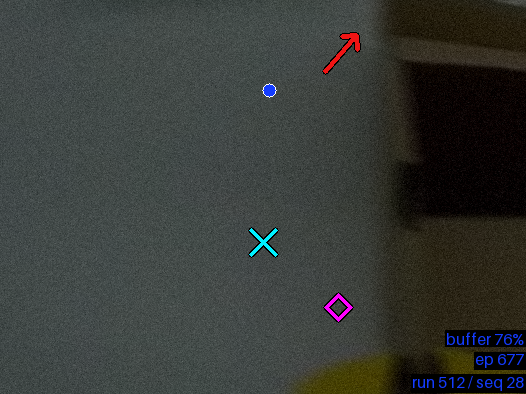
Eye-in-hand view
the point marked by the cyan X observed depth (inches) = 9
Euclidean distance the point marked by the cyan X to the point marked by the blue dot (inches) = 5
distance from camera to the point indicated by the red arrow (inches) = 14
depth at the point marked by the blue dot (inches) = 12
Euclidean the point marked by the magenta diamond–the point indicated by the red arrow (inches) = 10
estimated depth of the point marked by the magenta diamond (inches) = 8
